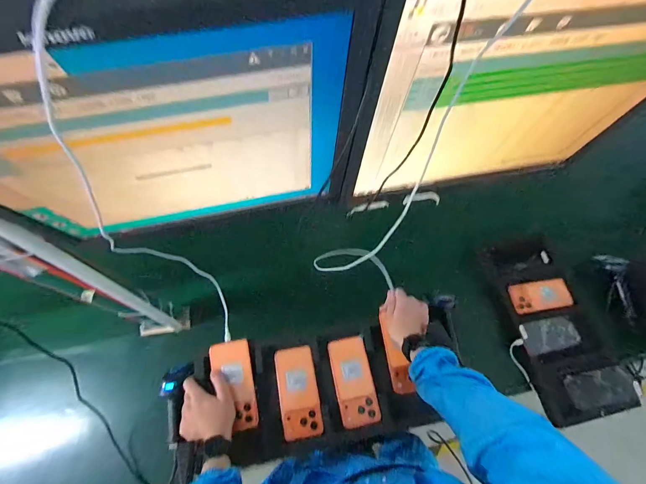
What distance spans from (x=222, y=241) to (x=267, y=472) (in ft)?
1.464

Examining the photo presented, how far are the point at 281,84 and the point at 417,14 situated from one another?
10.8cm

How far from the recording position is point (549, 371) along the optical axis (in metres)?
0.769

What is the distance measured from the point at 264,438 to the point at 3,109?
59.9 centimetres

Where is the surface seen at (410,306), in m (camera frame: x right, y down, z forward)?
(0.183, 0.135, 0.663)

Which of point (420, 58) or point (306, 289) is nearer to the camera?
point (420, 58)

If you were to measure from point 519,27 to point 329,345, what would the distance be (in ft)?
1.923

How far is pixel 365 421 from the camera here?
2.008ft

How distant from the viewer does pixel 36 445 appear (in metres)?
0.754

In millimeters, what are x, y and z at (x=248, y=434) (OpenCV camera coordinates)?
(-138, 357, 589)

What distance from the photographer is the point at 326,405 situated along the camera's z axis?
0.623 metres

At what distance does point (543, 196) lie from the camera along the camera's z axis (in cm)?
91.8

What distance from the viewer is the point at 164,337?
0.872 metres

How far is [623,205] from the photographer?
88.4 cm

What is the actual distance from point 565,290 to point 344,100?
0.884 m

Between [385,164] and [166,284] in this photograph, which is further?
[166,284]

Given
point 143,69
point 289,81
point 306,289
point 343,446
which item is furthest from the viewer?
point 306,289

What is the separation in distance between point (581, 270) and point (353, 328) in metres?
0.673

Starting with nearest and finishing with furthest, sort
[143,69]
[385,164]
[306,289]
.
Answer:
[143,69]
[385,164]
[306,289]

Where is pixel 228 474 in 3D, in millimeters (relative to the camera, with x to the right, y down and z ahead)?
(-143, 350, 480)

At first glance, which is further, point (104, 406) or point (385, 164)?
point (104, 406)

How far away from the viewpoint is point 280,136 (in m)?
0.310

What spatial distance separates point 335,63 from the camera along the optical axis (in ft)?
0.788
